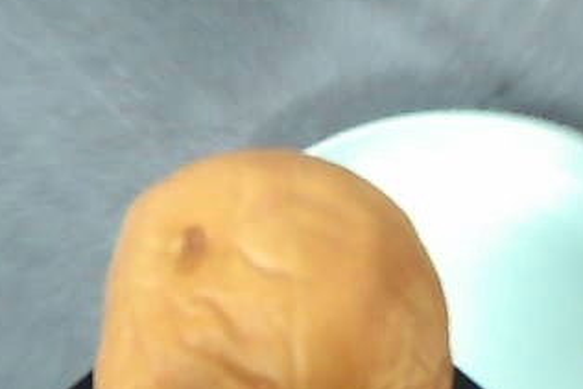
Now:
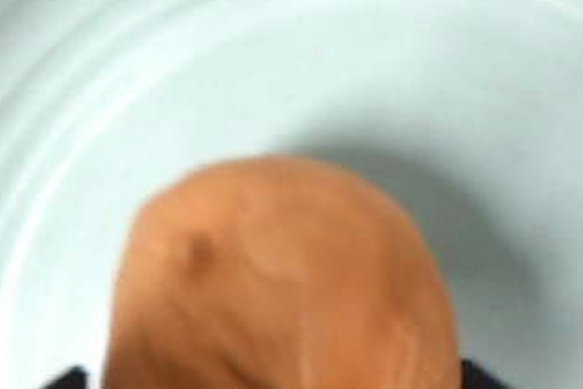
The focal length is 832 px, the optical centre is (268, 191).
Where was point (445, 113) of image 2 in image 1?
[528, 270]
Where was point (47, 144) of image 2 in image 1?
hidden
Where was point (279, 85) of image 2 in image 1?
[450, 236]
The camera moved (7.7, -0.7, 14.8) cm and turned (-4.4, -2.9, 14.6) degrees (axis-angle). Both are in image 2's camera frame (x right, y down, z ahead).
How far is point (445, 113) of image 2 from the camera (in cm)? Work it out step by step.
Same point in image 1: (528, 270)
Lens distortion: small
Corrected for the turn = (528, 270) rotated by (4.4, 2.9, -14.6) degrees = (578, 133)
Disparity in x = 578 - 445 = 133 px
Pixels from centre = 578 - 268 = 310 px
Depth = (focal length * move right - pixels from centre * move ahead) / disparity = (832 * 7.7 - 310 * 14.8) / 133 = (6406.4 - 4588) / 133 = 1818.4 / 133 = 13.7 cm
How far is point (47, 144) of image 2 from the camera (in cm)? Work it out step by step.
Same point in image 1: hidden, so can't triangulate
Estimated depth ≈ 15.2 cm
